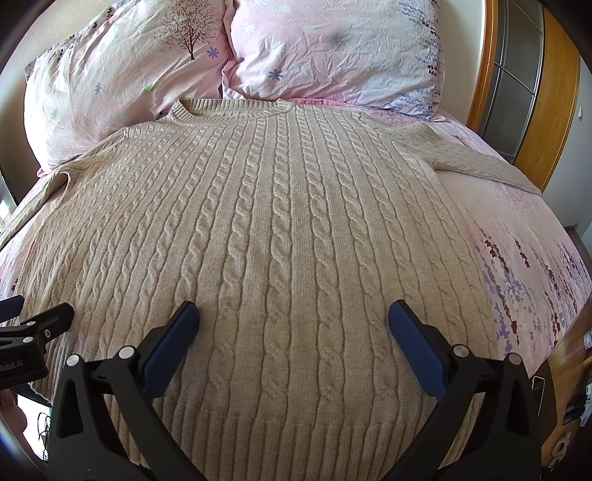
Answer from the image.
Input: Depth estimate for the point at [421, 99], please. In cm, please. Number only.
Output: 34.4
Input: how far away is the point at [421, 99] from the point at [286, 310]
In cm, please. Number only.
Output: 47.5
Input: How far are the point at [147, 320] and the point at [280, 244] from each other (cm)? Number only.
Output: 9.3
